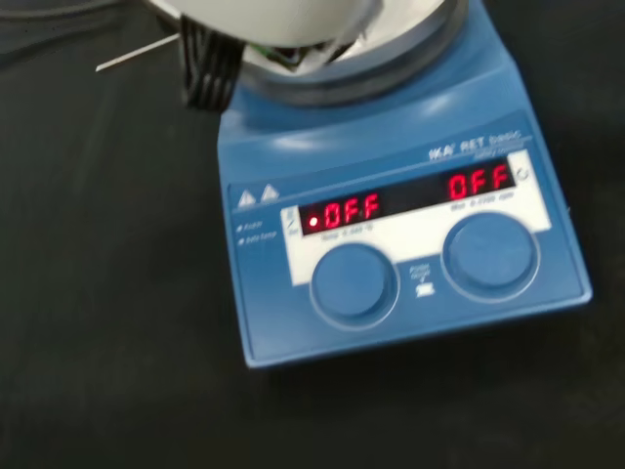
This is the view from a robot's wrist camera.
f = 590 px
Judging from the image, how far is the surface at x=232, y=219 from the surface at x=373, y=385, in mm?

I'd say 109 mm.

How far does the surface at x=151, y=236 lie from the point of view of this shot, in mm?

About 374 mm.

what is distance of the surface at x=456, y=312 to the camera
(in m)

About 0.262 m from the camera.

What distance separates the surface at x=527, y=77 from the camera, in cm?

The camera is 37.9 cm from the surface at x=527, y=77.

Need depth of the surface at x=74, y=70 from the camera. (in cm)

It's roughly 50.4 cm from the lens.

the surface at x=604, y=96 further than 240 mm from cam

Yes.

